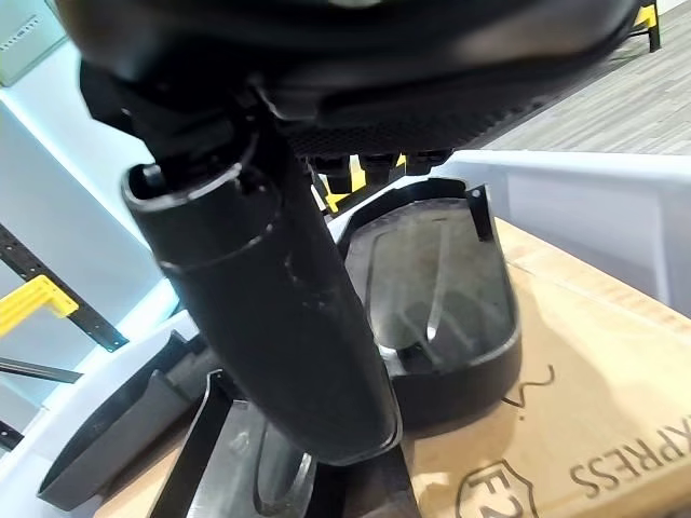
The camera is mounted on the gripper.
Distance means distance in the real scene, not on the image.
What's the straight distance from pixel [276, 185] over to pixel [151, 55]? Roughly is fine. roughly 3 cm
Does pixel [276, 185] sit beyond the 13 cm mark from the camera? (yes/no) no
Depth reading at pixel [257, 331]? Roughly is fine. roughly 7 cm
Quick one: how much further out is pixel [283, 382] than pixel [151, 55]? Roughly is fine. roughly 3 cm
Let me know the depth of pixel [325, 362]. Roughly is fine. roughly 8 cm
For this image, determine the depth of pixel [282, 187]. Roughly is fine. roughly 6 cm
